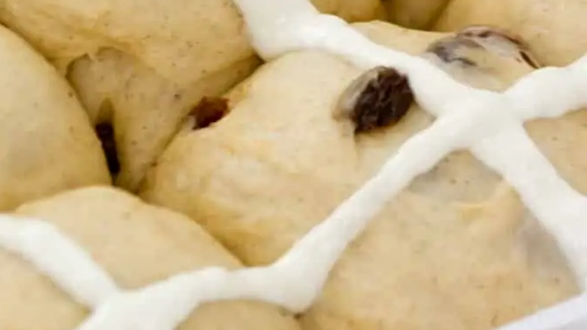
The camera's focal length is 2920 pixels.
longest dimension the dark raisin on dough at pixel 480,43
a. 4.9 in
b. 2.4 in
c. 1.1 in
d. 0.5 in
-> d. 0.5 in
